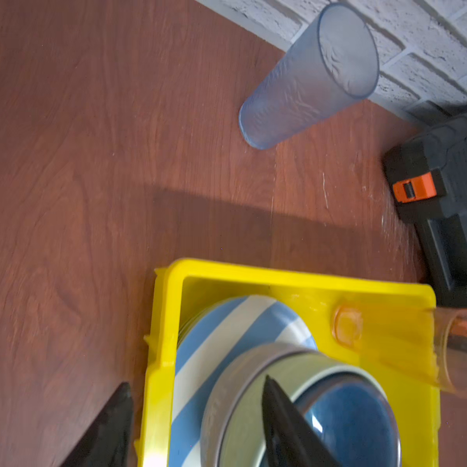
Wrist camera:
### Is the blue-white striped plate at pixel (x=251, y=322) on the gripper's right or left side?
Right

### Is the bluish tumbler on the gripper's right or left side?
Right

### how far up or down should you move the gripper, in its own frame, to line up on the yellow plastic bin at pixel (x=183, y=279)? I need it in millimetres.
Down by 30 mm

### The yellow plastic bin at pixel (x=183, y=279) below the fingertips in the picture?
No

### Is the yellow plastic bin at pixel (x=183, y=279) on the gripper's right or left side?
Left

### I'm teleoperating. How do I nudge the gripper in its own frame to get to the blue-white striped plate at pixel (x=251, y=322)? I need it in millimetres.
Right by 58 mm; down by 109 mm; forward by 152 mm

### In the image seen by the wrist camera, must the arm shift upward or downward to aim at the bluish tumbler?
Up

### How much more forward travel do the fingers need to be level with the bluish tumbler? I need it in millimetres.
About 206 mm

